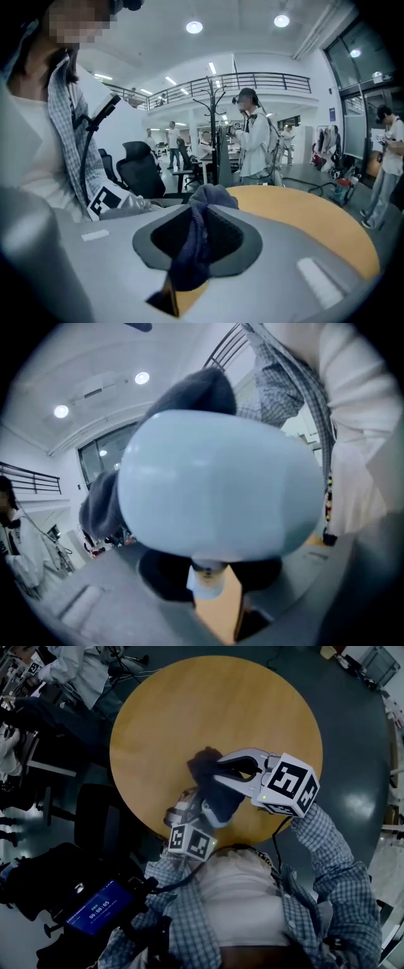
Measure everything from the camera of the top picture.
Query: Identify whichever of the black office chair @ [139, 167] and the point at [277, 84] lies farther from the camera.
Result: The point at [277, 84].
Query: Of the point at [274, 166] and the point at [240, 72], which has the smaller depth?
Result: The point at [274, 166].
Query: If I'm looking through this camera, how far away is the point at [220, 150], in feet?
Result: ~2.8 ft.
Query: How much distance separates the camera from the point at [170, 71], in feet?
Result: ~10.1 ft.
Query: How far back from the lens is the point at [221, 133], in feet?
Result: ~2.8 ft.
